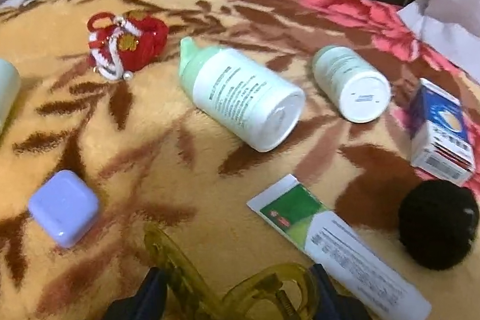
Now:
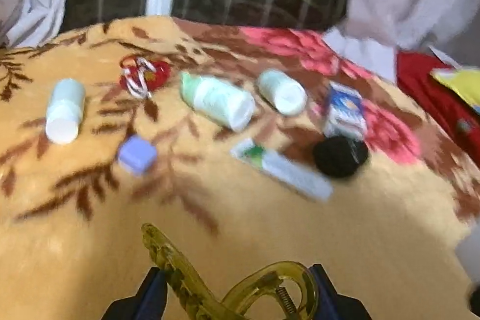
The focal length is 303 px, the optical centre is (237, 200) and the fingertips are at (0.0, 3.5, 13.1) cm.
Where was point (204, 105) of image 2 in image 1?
[211, 99]
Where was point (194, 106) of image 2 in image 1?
[194, 100]
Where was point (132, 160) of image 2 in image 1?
[46, 222]
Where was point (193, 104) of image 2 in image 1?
[193, 95]
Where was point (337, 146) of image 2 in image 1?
[447, 211]
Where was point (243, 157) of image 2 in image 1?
[272, 217]
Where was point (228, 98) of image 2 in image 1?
[256, 87]
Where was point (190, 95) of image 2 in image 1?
[189, 80]
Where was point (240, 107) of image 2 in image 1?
[276, 105]
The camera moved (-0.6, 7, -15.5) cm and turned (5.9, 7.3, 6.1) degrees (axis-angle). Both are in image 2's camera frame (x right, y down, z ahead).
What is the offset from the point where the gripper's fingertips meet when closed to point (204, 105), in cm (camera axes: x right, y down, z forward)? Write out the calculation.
Match in image 1: (211, 99)
Lens distortion: small
Without the rotation = (211, 99) rotated by (-5.9, -7.3, -6.1) degrees = (164, 136)
Disparity in x = 164 − 204 = -40 px
Pixels from centre = 164 − 237 = -73 px
Depth = (focal length × move right − pixels from centre × move ahead) ÷ disparity = (303 × (-0.6) − (-73) × (-15.5)) ÷ (-40) = (-181.8 − 1131.5) ÷ (-40) = -1313.3 ÷ (-40) = 32.8 cm
Right of the camera ≈ -3.7 cm
Down from the camera ≈ -10.6 cm
From the fingertips = (right, down, depth) − fingertips = (-3.7, -10.6, 32.8) − (0.0, 3.5, 13.1) = (-3.7, -14.1, 19.7) cm
If I closed now, would that point be between the fingertips? no
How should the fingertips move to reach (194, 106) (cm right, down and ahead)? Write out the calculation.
Match in image 1: (194, 100)
Lens distortion: small
Without the rotation = (194, 100) rotated by (-5.9, -7.3, -6.1) degrees = (147, 138)
Disparity in x = 147 − 194 = -47 px
Pixels from centre = 147 − 237 = -90 px
Depth = (focal length × move right − pixels from centre × move ahead) ÷ disparity = (303 × (-0.6) − (-90) × (-15.5)) ÷ (-47) = (-181.8 − 1395) ÷ (-47) = -1576.8 ÷ (-47) = 33.5 cm
Right of the camera ≈ -5.0 cm
Down from the camera ≈ -10.8 cm
From the fingertips = (right, down, depth) − fingertips = (-5.0, -10.8, 33.5) − (0.0, 3.5, 13.1) = (-5.0, -14.3, 20.4) cm
If I closed now, would that point be between the fingertips? no
